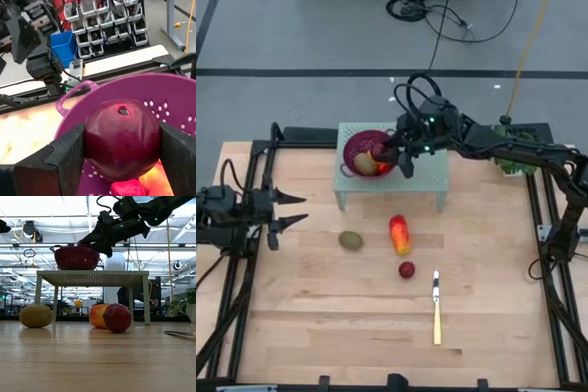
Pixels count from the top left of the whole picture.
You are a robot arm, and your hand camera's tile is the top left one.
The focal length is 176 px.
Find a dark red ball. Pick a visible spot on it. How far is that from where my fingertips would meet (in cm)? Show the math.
Where the fingertips would meet: at (119, 128), depth ≈ 10.9 cm
Dark red ball: at (122, 137), depth ≈ 8.8 cm
Forward = object depth - fingertip depth = 8.8 - 10.9 = -2.1 cm
Right of the fingertips ≈ -0.1 cm
Down from the fingertips ≈ 0.2 cm
Total distance = √(forward² + right² + down²) = √((-2.1)² + (-0.1)² + 0.2²) = 2.1 cm
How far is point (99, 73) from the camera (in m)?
0.592
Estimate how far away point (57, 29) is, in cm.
31.5
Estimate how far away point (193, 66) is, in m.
0.511
